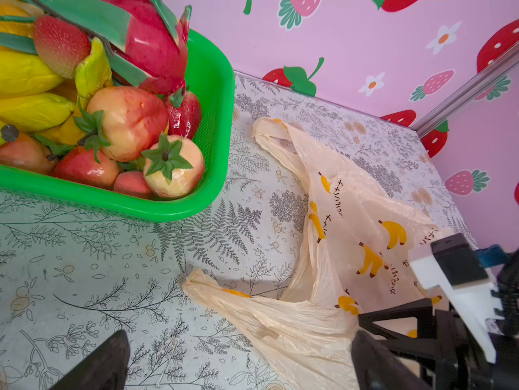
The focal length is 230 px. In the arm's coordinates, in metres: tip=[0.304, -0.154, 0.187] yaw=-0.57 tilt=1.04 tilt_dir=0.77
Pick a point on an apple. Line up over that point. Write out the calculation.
Apple: pixel (79, 168)
Where the gripper would land: (178, 352)
Error right in the image ≈ -0.120 m
Error up in the image ≈ 0.141 m
Image right, in the arm's axes = (cos(yaw), sin(yaw)) = (cos(-0.57), sin(-0.57)) = (0.842, -0.540)
Image up, in the arm's axes = (-sin(yaw), cos(yaw)) = (0.540, 0.842)
Move = error right × image right + error up × image up = -0.120 × (0.842, -0.540) + 0.141 × (0.540, 0.842) = (-0.025, 0.184) m
New position = tip + move = (0.304, -0.154) + (-0.025, 0.184) = (0.279, 0.030) m
Length of the move = √((-0.025)² + 0.184²) = 0.186 m
Lined up before moving (within 0.02 m)? 0.186 ≥ 0.02, so no
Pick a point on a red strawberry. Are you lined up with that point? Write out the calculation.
Red strawberry: pixel (63, 47)
Where the gripper would land: (178, 352)
Error right in the image ≈ -0.133 m
Error up in the image ≈ 0.195 m
Image right, in the arm's axes = (cos(yaw), sin(yaw)) = (cos(-0.57), sin(-0.57)) = (0.842, -0.540)
Image up, in the arm's axes = (-sin(yaw), cos(yaw)) = (0.540, 0.842)
Move = error right × image right + error up × image up = -0.133 × (0.842, -0.540) + 0.195 × (0.540, 0.842) = (-0.007, 0.236) m
New position = tip + move = (0.304, -0.154) + (-0.007, 0.236) = (0.297, 0.082) m
Length of the move = √((-0.007)² + 0.236²) = 0.236 m
Lined up (within 0.02 m)? 0.236 ≥ 0.02, so no
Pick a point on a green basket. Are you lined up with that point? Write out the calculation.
Green basket: pixel (209, 73)
Where the gripper would land: (178, 352)
Error right in the image ≈ -0.011 m, after correcting for the viewing angle (in raw pixels, the point is right of the landing spot)
Error up in the image ≈ 0.317 m
Image right, in the arm's axes = (cos(yaw), sin(yaw)) = (cos(-0.57), sin(-0.57)) = (0.842, -0.540)
Image up, in the arm's axes = (-sin(yaw), cos(yaw)) = (0.540, 0.842)
Move = error right × image right + error up × image up = -0.011 × (0.842, -0.540) + 0.317 × (0.540, 0.842) = (0.162, 0.273) m
New position = tip + move = (0.304, -0.154) + (0.162, 0.273) = (0.466, 0.119) m
Length of the move = √(0.162² + 0.273²) = 0.317 m
Lined up (within 0.02 m)? 0.317 ≥ 0.02, so no
